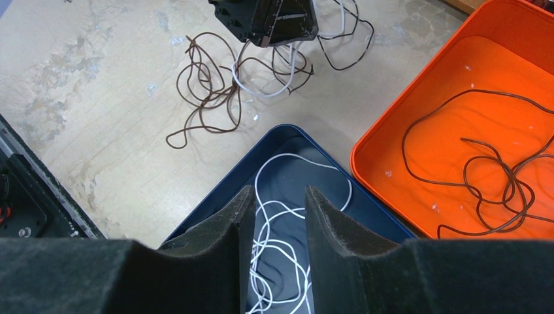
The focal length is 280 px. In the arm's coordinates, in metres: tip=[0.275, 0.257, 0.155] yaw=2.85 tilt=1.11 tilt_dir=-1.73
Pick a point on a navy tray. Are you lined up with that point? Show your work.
Navy tray: pixel (289, 173)
Spot straight below the gripper: (318, 203)
Gap right in the image: about -0.029 m
Gap up in the image: about 0.031 m
Image right, in the arm's axes = (cos(yaw), sin(yaw)) = (cos(2.85), sin(2.85)) = (-0.958, 0.287)
Image up, in the arm's axes = (-sin(yaw), cos(yaw)) = (-0.287, -0.958)
Move = gap right * image right + gap up * image up = -0.029 * (-0.958, 0.287) + 0.031 * (-0.287, -0.958) = (0.019, -0.038) m
Target = tip + move = (0.275, 0.257) + (0.019, -0.038) = (0.294, 0.219) m
Length of the move = sqrt(0.019^2 + (-0.038)^2) = 0.042 m
Lined up (within 0.02 m)? 0.042 >= 0.02, so no
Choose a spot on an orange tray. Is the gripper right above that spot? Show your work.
Orange tray: pixel (495, 57)
Spot straight below the gripper: (318, 203)
Gap right in the image: about 0.171 m
Gap up in the image: about 0.131 m
Image right, in the arm's axes = (cos(yaw), sin(yaw)) = (cos(2.85), sin(2.85)) = (-0.958, 0.287)
Image up, in the arm's axes = (-sin(yaw), cos(yaw)) = (-0.287, -0.958)
Move = gap right * image right + gap up * image up = 0.171 * (-0.958, 0.287) + 0.131 * (-0.287, -0.958) = (-0.201, -0.076) m
Target = tip + move = (0.275, 0.257) + (-0.201, -0.076) = (0.074, 0.181) m
Length of the move = sqrt((-0.201)^2 + (-0.076)^2) = 0.215 m
Lined up (within 0.02 m)? 0.215 >= 0.02, so no
